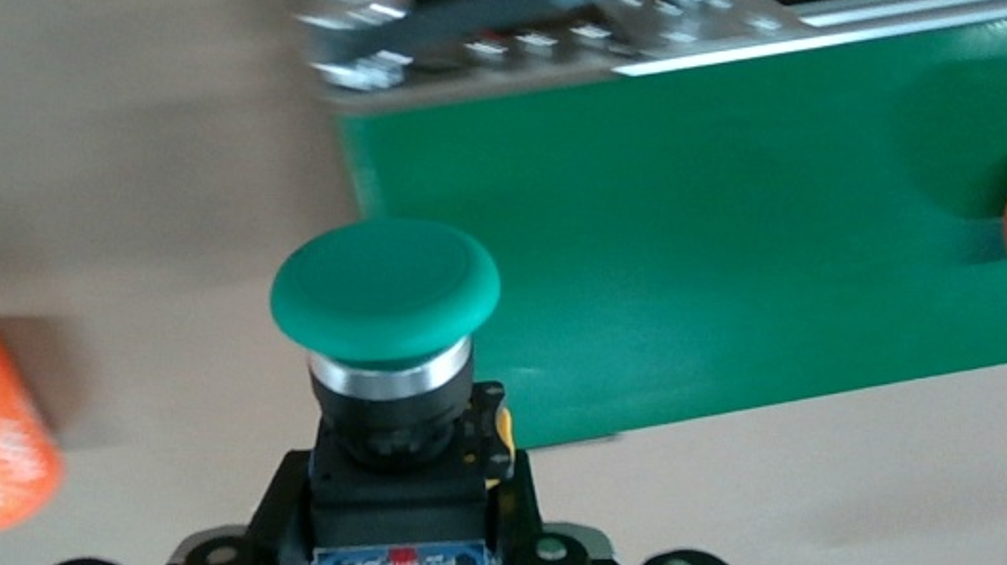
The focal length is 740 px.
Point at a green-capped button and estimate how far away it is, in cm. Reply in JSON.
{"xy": [377, 293], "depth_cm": 12.2}
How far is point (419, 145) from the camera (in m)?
0.206
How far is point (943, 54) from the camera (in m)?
0.206
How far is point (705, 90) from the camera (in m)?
0.204
